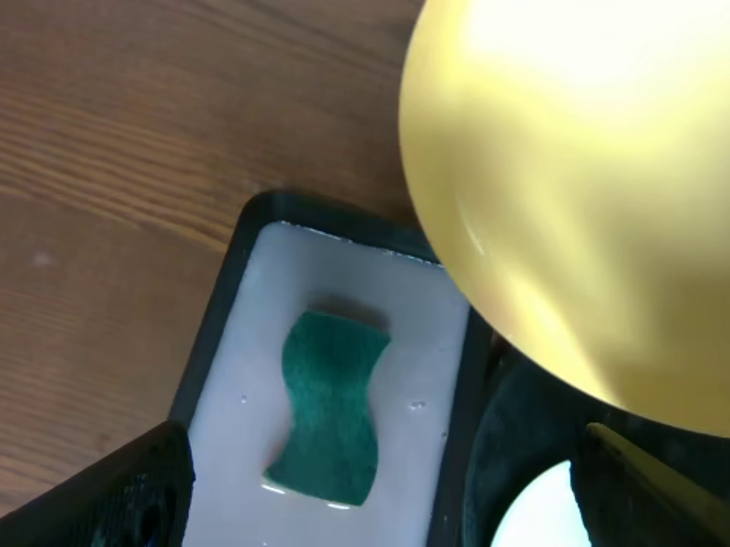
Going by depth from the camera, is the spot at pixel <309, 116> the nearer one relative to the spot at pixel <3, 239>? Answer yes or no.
no
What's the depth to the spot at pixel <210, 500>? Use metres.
~0.319 m
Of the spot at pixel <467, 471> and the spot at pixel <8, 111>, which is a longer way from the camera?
the spot at pixel <8, 111>
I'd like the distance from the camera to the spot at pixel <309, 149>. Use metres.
~0.405 m
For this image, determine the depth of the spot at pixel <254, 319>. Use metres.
~0.355 m
